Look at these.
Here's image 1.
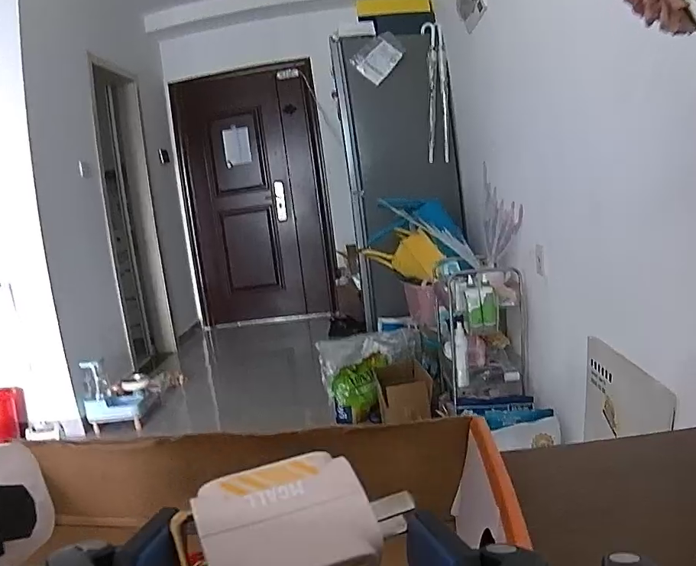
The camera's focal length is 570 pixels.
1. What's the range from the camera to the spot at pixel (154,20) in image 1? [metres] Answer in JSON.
{"result_m": 4.11}
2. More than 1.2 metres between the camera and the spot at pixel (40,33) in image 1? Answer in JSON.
{"result": true}
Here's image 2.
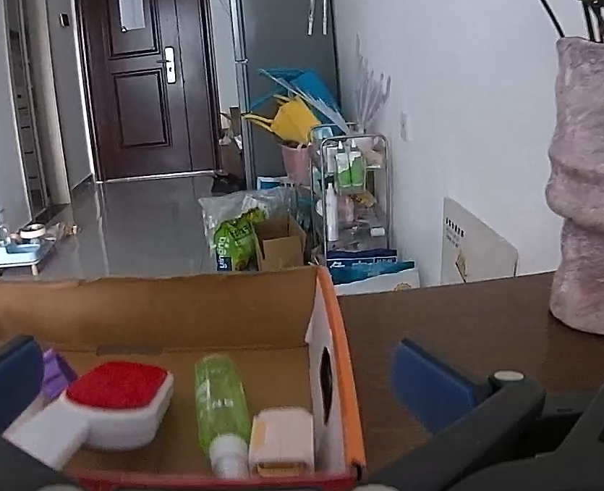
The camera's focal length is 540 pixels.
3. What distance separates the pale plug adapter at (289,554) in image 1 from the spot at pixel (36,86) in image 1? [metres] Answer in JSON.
{"result_m": 2.98}
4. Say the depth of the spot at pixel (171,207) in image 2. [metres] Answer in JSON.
{"result_m": 3.76}
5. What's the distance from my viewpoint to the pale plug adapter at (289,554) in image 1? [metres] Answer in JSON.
{"result_m": 0.11}
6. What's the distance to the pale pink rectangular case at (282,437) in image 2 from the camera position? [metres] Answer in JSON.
{"result_m": 0.27}
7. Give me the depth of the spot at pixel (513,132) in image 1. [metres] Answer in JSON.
{"result_m": 1.80}
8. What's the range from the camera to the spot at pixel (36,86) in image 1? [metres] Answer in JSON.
{"result_m": 2.44}
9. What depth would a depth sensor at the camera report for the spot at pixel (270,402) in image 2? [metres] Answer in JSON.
{"result_m": 0.37}
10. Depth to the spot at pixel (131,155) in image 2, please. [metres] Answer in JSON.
{"result_m": 4.56}
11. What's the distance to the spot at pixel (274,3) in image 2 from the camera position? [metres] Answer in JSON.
{"result_m": 2.71}
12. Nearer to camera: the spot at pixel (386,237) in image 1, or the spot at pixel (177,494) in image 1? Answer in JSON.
{"result": "spot at pixel (177,494) in image 1"}
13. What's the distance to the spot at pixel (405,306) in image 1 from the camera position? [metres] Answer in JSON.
{"result_m": 2.83}
